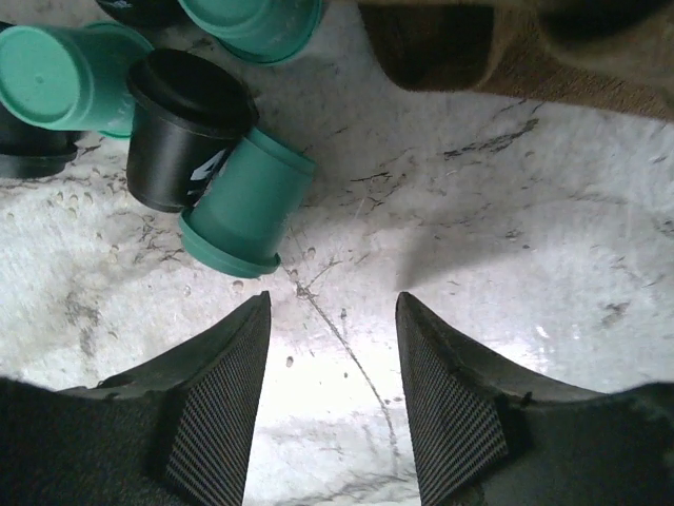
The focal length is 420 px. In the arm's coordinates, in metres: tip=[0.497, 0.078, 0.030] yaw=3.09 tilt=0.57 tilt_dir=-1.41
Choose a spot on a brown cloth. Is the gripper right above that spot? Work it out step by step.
Brown cloth: pixel (595, 53)
Where the gripper would land: (329, 289)
Error right in the image ~ 0.047 m
Error up in the image ~ 0.072 m
Image right, in the arm's axes = (cos(yaw), sin(yaw)) = (cos(3.09), sin(3.09)) = (-0.999, 0.052)
Image up, in the arm's axes = (-sin(yaw), cos(yaw)) = (-0.052, -0.999)
Move = error right * image right + error up * image up = 0.047 * (-0.999, 0.052) + 0.072 * (-0.052, -0.999) = (-0.051, -0.069) m
Goal = tip + move = (0.497, 0.078) + (-0.051, -0.069) = (0.446, 0.009) m
Length of the move = sqrt((-0.051)**2 + (-0.069)**2) = 0.086 m
Lined up (within 0.02 m)? 0.086 >= 0.02, so no
